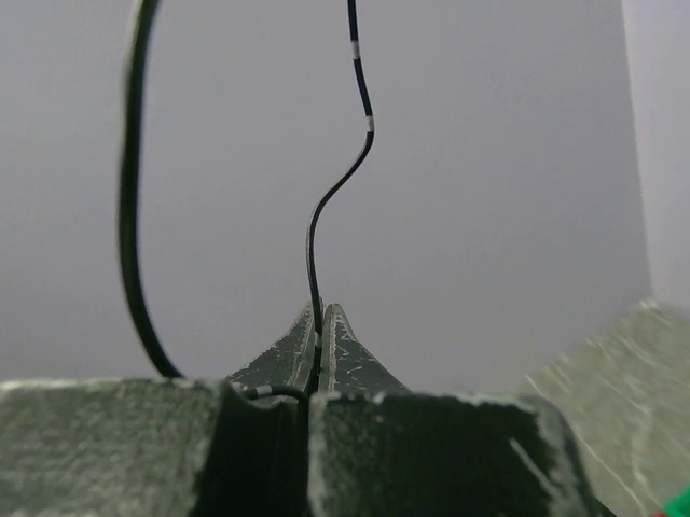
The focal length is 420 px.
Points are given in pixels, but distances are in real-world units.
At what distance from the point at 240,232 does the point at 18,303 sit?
0.30 metres

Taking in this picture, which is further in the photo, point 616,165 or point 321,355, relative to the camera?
point 616,165

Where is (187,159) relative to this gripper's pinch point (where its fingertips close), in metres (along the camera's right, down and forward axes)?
(-0.207, -0.155, 0.422)

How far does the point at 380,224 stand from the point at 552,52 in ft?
1.39

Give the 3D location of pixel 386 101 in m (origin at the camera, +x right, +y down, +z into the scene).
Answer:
(0.065, -0.243, 0.641)

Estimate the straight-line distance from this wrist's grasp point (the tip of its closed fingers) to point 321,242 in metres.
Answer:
0.52

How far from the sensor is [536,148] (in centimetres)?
75.0

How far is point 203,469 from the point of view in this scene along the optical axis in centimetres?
3.3

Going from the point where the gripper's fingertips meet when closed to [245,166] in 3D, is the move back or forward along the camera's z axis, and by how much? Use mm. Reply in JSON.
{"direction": "forward", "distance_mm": 449}

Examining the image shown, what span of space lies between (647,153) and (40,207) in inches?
40.51

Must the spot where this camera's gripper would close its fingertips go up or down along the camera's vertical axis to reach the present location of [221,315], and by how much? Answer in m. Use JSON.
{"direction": "down", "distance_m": 0.064}

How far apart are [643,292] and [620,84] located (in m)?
0.45

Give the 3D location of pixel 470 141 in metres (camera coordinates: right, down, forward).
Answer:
(0.212, -0.200, 0.703)

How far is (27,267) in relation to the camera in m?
0.54

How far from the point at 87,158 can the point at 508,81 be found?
0.65 meters

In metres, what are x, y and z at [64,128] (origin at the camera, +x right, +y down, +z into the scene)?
(-0.347, -0.165, 0.519)

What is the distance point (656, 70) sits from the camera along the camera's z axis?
741 millimetres

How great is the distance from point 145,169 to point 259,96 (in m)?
0.18

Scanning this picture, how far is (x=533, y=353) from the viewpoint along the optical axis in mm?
858

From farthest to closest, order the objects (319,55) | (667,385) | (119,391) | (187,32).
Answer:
1. (667,385)
2. (319,55)
3. (187,32)
4. (119,391)

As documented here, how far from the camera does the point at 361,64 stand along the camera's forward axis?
615 mm

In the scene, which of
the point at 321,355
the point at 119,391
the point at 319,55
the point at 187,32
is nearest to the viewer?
the point at 119,391

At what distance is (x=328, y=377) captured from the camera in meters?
0.08

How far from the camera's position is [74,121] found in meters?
0.52

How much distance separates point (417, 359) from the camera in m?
0.77

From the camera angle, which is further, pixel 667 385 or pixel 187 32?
pixel 667 385

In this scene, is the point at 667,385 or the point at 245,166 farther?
the point at 667,385
